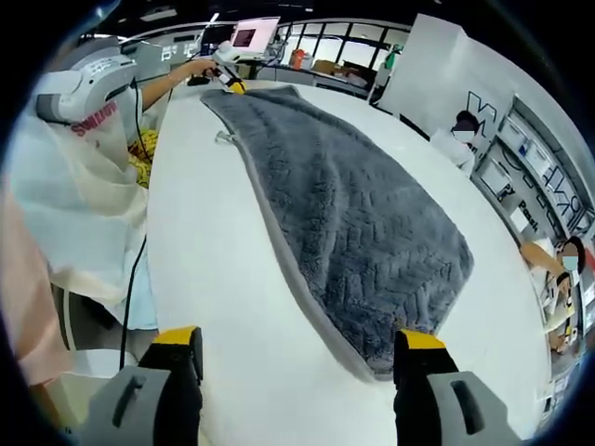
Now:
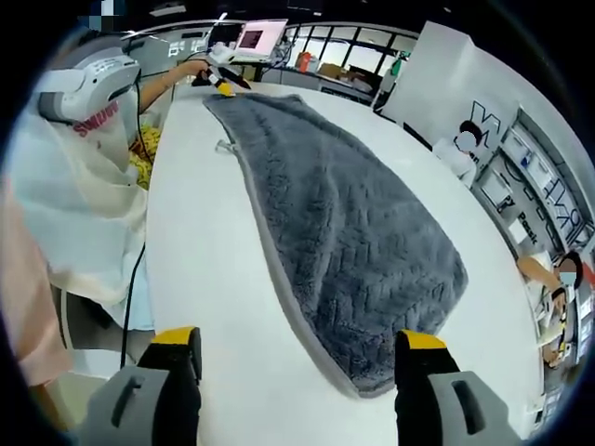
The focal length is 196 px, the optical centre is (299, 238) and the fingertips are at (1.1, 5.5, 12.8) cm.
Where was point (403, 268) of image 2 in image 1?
[409, 248]
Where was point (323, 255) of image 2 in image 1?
[329, 232]
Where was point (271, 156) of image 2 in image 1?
[271, 144]
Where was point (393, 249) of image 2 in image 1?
[398, 229]
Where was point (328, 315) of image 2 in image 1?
[337, 293]
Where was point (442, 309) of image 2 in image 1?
[452, 289]
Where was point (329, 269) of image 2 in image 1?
[336, 248]
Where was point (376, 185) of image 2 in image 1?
[376, 170]
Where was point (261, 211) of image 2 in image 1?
[264, 194]
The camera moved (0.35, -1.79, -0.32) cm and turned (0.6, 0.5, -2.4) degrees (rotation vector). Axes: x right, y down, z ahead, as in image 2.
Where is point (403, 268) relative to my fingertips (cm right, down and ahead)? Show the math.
In image 1: (409, 248)
Lens distortion: too large to triangulate
Depth ≈ 21.6 cm
Right of the camera ≈ 12.8 cm
Down from the camera ≈ 3.8 cm
Offset = (right, down, depth) - fingertips = (12.8, 3.8, 21.6) - (1.1, 5.5, 12.8) = (11.7, -1.7, 8.8) cm
Between the fingers? no
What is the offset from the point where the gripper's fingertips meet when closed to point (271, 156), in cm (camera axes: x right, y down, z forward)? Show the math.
In image 1: (271, 144)
Lens distortion: too large to triangulate
Depth ≈ 27.6 cm
Right of the camera ≈ -4.3 cm
Down from the camera ≈ -12.4 cm
Offset = (right, down, depth) - fingertips = (-4.3, -12.4, 27.6) - (1.1, 5.5, 12.8) = (-5.4, -17.9, 14.8) cm
Between the fingers? no
